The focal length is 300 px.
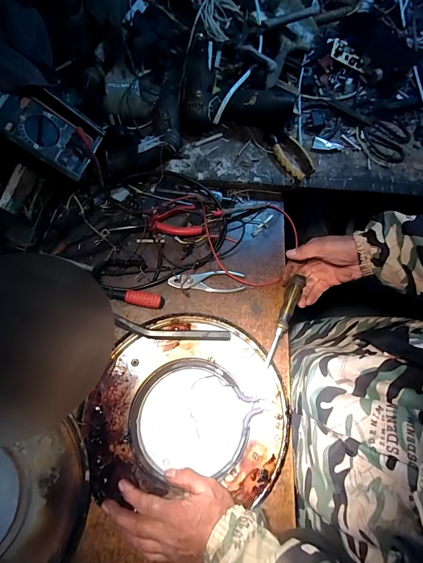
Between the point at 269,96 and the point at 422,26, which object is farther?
the point at 422,26

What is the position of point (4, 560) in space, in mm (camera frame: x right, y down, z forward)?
(-243, 329, 356)

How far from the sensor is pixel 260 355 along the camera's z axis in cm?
48.3

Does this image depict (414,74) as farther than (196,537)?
Yes

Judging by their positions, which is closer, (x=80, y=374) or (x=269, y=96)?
(x=80, y=374)

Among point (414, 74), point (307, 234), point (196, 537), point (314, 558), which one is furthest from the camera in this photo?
point (307, 234)

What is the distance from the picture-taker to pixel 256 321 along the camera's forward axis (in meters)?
0.509

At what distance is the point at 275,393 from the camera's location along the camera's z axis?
463 millimetres

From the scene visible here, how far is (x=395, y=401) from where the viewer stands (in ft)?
1.126

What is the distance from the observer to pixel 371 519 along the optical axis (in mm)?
296

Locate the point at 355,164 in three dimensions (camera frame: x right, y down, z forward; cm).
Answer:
(27.7, -22.5, 58.3)

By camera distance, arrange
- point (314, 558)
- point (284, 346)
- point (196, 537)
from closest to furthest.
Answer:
point (314, 558) → point (196, 537) → point (284, 346)

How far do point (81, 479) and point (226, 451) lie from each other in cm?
19.3

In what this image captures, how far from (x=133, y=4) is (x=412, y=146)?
621mm

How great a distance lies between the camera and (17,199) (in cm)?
45.3

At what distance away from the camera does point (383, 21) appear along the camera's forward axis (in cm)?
63.2

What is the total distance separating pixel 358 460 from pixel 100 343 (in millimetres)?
367

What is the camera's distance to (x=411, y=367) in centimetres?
36.3

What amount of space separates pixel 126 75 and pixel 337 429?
63.5cm

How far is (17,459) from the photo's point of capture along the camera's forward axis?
39.4cm

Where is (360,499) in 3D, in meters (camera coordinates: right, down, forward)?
(0.158, 0.232, 0.321)

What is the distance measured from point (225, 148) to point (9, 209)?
14.34 inches

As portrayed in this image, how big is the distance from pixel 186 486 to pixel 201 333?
7.71 inches
